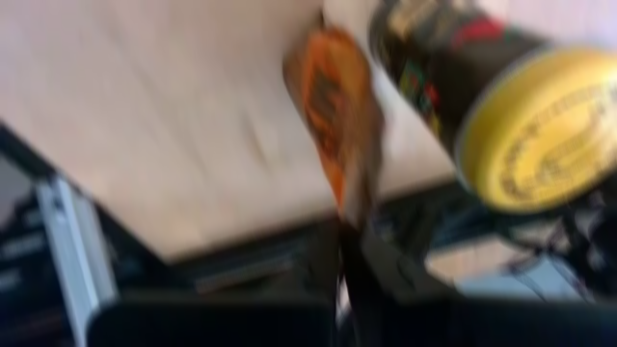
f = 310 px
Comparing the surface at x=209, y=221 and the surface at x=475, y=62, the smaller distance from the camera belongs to the surface at x=475, y=62.
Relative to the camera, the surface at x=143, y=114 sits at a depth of seventeen centimetres.
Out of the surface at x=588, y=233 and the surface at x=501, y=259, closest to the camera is the surface at x=588, y=233.
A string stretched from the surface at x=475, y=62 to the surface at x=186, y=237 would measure twenty-three centimetres.
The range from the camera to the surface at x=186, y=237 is twenty-four centimetres.
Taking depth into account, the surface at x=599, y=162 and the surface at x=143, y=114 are twenty centimetres apart.
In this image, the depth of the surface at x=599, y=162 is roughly nine centimetres.
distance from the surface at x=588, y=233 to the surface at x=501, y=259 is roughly nine centimetres
